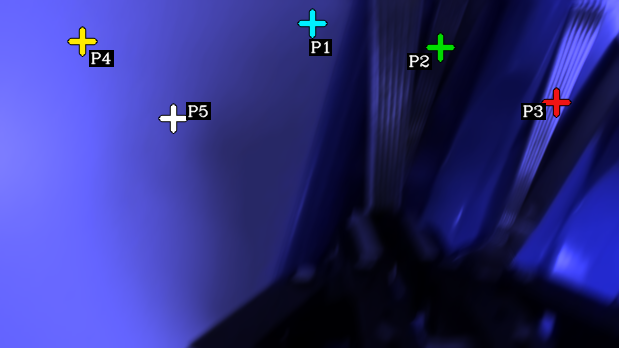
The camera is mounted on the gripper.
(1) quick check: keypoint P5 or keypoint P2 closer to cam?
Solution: keypoint P2
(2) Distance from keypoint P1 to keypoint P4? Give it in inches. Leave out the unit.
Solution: 5.8
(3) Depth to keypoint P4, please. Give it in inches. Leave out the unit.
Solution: 10.8
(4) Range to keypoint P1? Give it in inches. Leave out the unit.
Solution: 9.3
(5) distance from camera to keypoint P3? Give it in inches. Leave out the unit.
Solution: 8.4
